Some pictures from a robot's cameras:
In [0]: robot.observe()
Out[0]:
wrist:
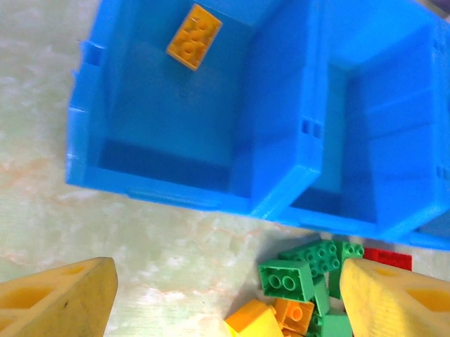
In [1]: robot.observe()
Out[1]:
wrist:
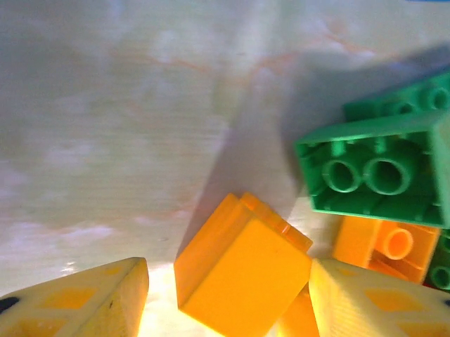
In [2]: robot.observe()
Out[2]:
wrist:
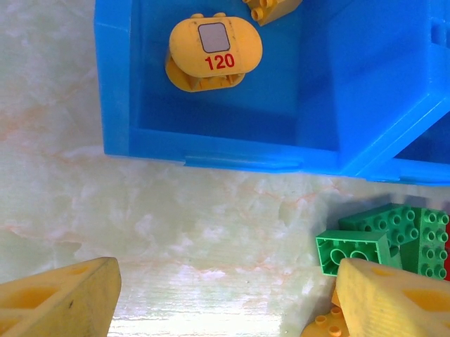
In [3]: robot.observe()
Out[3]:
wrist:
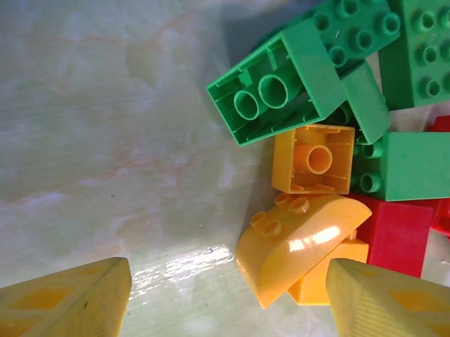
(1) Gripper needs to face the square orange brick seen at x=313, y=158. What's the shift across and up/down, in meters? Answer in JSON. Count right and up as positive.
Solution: {"right_m": 0.039, "up_m": 0.013}
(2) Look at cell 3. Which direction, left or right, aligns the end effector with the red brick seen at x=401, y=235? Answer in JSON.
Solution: {"estimate": "right"}
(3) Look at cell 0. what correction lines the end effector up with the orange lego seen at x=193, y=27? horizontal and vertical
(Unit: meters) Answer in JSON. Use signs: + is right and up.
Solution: {"right_m": -0.038, "up_m": 0.062}
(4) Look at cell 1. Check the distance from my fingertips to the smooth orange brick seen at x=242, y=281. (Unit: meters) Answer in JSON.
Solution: {"estimate_m": 0.010}
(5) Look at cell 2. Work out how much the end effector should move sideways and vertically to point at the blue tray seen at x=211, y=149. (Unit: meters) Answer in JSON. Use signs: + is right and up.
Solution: {"right_m": -0.010, "up_m": 0.007}
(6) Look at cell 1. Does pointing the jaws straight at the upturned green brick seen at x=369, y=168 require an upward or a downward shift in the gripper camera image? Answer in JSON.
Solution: {"estimate": "up"}
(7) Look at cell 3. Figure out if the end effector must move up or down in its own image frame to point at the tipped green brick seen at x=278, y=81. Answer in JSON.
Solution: {"estimate": "up"}
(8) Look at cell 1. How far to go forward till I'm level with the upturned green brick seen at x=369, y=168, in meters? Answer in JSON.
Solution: {"estimate_m": 0.012}
